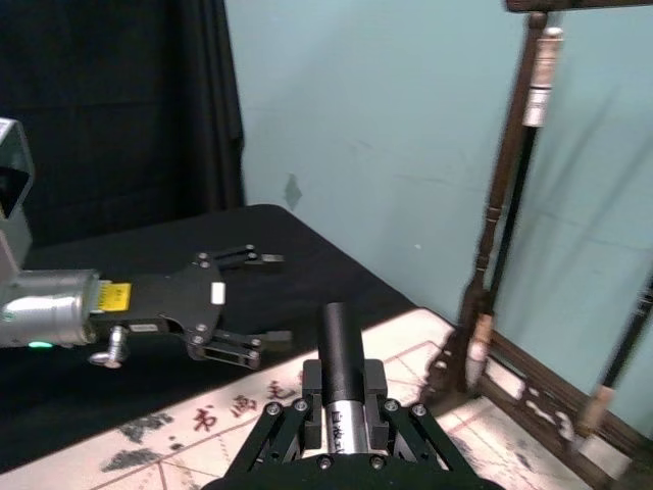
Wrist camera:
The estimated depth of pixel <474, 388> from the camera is 339 millimeters.
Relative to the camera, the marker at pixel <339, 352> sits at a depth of 162 millimeters.
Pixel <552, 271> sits 370 millimeters from the camera.
